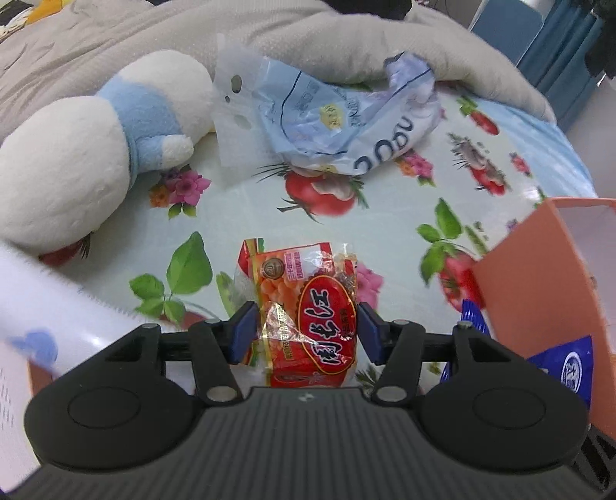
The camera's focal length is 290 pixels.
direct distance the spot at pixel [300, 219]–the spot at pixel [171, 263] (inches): 4.3
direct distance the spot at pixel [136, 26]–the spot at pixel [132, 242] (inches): 11.5
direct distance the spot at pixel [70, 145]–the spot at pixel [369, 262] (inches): 9.3
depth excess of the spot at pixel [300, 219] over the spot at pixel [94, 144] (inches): 4.0
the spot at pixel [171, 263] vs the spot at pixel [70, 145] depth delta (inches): 3.0
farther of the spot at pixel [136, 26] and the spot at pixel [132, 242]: spot at pixel [136, 26]
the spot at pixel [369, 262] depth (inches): 9.1
